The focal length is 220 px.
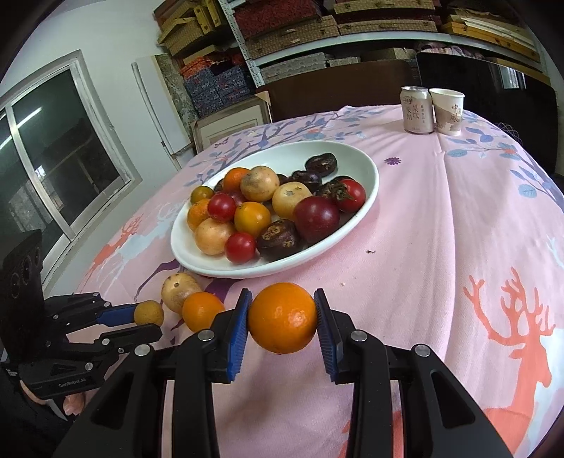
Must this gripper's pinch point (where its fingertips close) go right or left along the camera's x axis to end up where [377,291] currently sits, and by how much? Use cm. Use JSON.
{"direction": "right", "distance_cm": 6.9}

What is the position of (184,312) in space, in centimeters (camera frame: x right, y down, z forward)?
(-8.2, 5.9, 15.9)

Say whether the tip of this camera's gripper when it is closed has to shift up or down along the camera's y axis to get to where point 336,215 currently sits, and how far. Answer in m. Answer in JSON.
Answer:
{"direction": "up", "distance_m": 0.057}

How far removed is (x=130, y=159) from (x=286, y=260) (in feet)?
4.748

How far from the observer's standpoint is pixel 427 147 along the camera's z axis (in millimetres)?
272

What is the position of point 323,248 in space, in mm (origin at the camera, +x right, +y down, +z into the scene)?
(29, 6, 155)

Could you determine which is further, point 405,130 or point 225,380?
point 405,130

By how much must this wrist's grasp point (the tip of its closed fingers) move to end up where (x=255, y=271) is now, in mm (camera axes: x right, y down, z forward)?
(-22, -14, 27)

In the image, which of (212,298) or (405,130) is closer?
(212,298)

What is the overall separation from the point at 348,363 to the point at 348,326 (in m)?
0.021

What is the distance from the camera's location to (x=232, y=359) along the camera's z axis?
0.234 ft

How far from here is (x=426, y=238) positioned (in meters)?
0.161

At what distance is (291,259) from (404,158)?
9.75 inches

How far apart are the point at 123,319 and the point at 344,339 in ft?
0.623

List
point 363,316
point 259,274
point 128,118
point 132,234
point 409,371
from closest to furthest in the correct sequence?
point 409,371
point 363,316
point 259,274
point 132,234
point 128,118

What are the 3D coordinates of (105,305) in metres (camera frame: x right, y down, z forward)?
(-0.167, 0.062, 0.147)

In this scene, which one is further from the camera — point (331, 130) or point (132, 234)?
point (331, 130)

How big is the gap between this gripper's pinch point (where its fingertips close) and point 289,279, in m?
0.052

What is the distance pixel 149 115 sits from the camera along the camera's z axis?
3.614 feet

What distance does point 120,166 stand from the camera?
1.074 m

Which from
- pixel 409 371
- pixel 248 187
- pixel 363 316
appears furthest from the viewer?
pixel 248 187

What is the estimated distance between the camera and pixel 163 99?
1.136 metres

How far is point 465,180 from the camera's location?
18.7 centimetres

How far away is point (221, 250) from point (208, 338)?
149mm

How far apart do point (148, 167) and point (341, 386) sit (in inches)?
61.00

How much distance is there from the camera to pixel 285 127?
546 mm

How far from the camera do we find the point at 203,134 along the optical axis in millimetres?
1355
